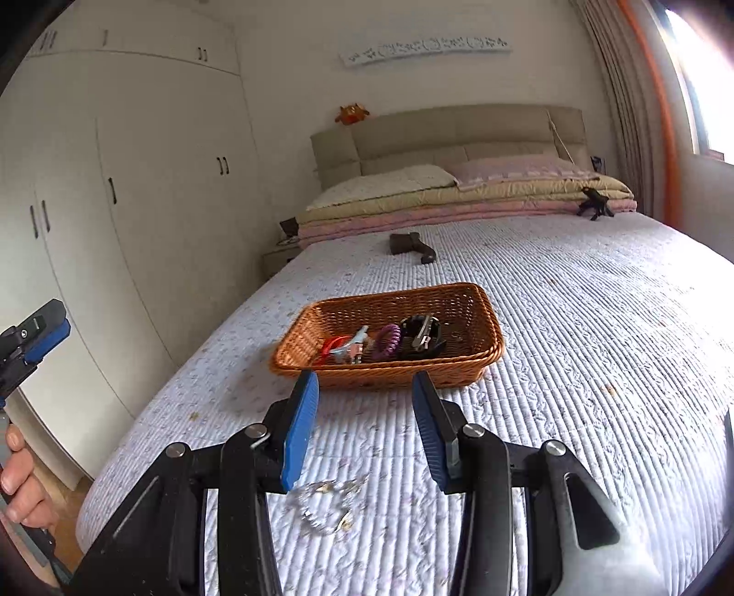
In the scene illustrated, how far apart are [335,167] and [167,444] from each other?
1769 millimetres

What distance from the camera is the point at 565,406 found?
0.242 meters

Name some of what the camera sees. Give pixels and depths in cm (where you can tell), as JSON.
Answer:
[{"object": "red hair tie", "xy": [331, 344]}, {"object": "purple spiral hair tie", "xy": [388, 342]}, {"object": "pale clip", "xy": [356, 346], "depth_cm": 38.1}, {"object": "quilted bed", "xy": [574, 321], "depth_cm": 36.5}, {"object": "clear beaded bracelet", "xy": [328, 507]}, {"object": "dark clip", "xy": [422, 337], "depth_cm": 34.0}]

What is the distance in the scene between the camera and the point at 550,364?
30.6 cm

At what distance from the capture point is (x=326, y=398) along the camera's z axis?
14.01 inches

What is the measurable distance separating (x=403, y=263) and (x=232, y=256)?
4.139 feet

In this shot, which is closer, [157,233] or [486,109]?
[157,233]

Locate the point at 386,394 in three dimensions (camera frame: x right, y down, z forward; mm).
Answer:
(26, 111, 339)

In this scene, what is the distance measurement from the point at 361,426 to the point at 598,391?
29.1cm

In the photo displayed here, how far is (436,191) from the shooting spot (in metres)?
1.124

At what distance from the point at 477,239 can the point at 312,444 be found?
78.6 cm

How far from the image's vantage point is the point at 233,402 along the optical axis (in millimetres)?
376

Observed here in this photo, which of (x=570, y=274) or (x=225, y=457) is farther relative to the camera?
(x=570, y=274)

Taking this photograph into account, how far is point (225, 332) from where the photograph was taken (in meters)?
0.608

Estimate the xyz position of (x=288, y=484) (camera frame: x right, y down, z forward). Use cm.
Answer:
(-2.2, 5.1, 6.6)

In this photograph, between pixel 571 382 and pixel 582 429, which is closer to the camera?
pixel 582 429

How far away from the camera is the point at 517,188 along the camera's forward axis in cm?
103.1

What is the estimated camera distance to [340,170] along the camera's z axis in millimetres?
1679
